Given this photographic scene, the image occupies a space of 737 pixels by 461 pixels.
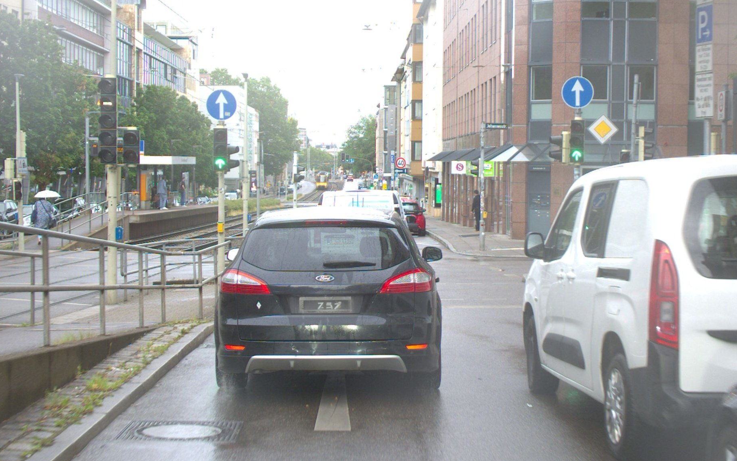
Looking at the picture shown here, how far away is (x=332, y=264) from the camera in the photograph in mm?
10033

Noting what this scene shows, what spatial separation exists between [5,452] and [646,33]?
3992 cm

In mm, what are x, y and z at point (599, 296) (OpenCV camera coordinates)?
(1476, 420, 8816)

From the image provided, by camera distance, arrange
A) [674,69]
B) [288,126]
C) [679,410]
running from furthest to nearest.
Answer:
[674,69] → [288,126] → [679,410]

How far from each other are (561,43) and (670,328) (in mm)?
39276

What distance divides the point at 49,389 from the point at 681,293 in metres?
4.63

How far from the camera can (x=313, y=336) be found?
32.8 ft

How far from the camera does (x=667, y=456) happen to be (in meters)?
7.87

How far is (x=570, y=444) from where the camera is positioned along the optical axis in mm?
8883

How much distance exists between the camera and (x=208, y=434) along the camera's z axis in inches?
357

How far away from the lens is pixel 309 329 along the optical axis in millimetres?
9989

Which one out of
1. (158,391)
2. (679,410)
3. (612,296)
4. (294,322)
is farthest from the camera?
(158,391)

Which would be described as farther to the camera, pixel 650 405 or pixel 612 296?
pixel 612 296

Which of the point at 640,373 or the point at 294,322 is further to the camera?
the point at 294,322

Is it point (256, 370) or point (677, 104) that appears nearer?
point (256, 370)

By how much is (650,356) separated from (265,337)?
10.8 feet

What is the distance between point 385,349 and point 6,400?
2.78 meters

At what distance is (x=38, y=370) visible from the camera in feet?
31.0

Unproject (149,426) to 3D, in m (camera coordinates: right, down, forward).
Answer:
(-1.49, 1.32, 9.35)

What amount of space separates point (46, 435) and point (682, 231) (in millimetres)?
3881

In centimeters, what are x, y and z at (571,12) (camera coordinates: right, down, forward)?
(668, -711, 4540)

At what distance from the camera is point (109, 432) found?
901cm

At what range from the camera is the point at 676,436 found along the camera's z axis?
8.00m
